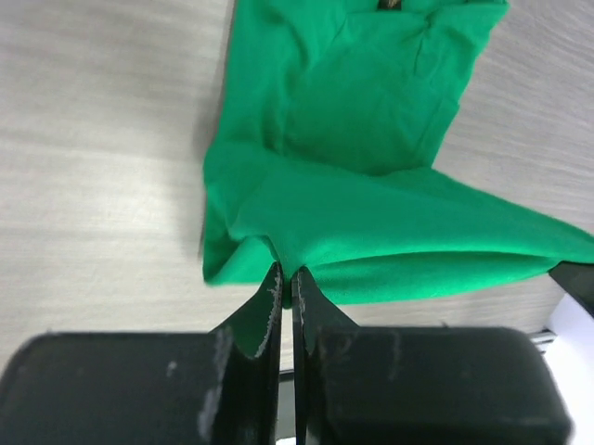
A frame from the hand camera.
### In this picture, how far from the camera is pixel (82, 123)? In inches, please.
8.6

### Out of pixel (203, 139) and pixel (458, 91), which one is the farther away?
pixel (458, 91)

### How far apart are pixel (458, 91) and pixel (203, 139) in real space, point to point? In inches, please.
8.8

### How far away does pixel (349, 222) sit from the point where this was shot? In inches, please.
7.2

### Compare the depth of pixel (109, 209) and pixel (344, 150). Which is farther?
pixel (344, 150)

### How far off is pixel (502, 36) from pixel (349, 222)? In inches, please.
10.2

### distance from camera to pixel (502, 36)? In inches, please.
12.4

